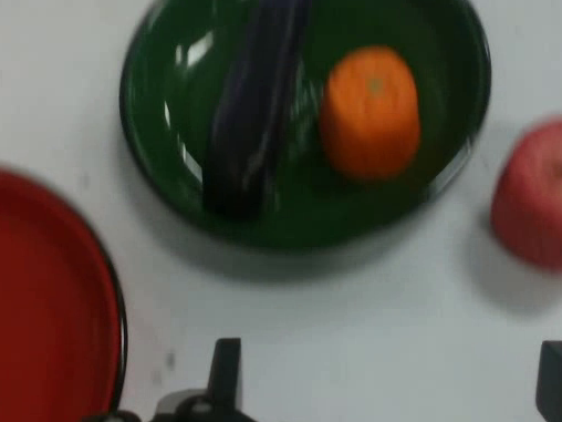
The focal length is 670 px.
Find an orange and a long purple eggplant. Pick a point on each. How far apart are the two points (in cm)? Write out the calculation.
Orange: pixel (368, 121), depth ≈ 36.6 cm
Long purple eggplant: pixel (256, 100), depth ≈ 38.1 cm
Gap across the image ≈ 6.4 cm
Depth gap = 38.1 − 36.6 = 1.5 cm
Total distance = √(gap across the image² + depth gap²) = √(6.4² + 1.5²) = 6.6 cm
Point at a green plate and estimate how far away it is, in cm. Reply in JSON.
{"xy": [417, 13], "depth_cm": 42.7}
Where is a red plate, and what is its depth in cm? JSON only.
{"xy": [24, 331], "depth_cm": 38.9}
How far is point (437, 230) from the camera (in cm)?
38.6
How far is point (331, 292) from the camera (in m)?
0.380
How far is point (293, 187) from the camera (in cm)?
40.3
